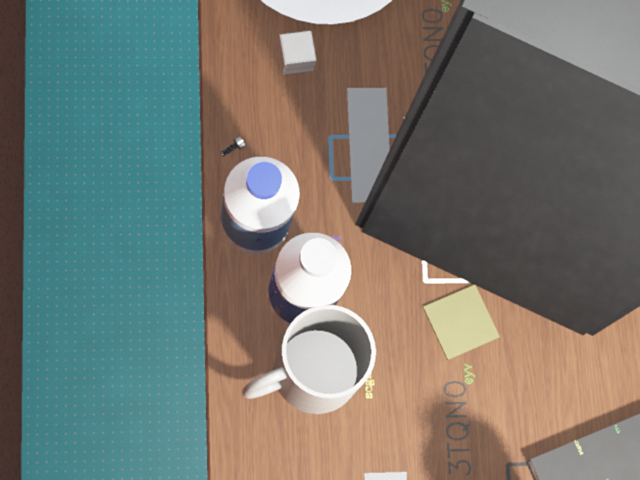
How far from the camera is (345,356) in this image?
133.4 cm

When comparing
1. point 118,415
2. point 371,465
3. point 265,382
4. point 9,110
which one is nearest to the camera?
point 265,382

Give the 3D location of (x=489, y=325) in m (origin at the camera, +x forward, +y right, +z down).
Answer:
(1.355, 0.157, 0.079)

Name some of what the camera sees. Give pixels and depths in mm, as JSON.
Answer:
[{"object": "bottle", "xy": [258, 205], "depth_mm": 1243}, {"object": "cube", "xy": [296, 52], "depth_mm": 1372}]

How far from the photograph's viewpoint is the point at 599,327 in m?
1.332

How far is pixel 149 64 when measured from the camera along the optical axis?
233.6 cm

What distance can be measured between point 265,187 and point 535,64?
386 millimetres

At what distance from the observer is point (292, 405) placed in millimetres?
1319

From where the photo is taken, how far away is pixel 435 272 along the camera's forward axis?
1.366 metres

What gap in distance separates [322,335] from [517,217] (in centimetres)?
26.4

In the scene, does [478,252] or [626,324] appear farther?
[626,324]

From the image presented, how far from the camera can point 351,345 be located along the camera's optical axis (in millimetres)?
1322

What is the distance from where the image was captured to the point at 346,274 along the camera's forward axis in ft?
4.061

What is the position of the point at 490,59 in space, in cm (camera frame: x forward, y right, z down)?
(90.9, 10.6, -11.2)

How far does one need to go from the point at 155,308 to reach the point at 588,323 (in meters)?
1.045

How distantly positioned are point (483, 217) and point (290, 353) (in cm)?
24.8

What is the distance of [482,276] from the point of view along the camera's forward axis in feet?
4.367

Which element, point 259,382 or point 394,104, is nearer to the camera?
point 259,382
